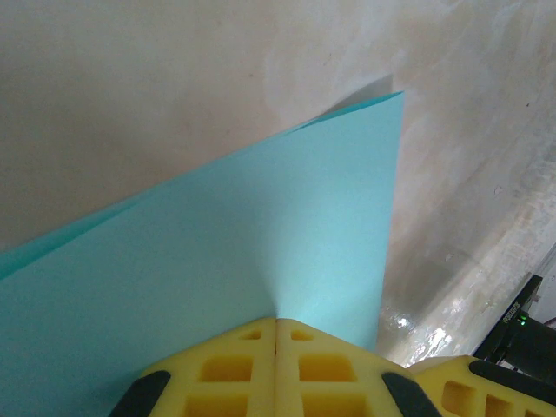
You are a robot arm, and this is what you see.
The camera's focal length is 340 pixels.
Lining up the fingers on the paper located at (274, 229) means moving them 0.0 centimeters left and 3.3 centimeters up.
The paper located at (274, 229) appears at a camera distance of 8.0 centimeters.
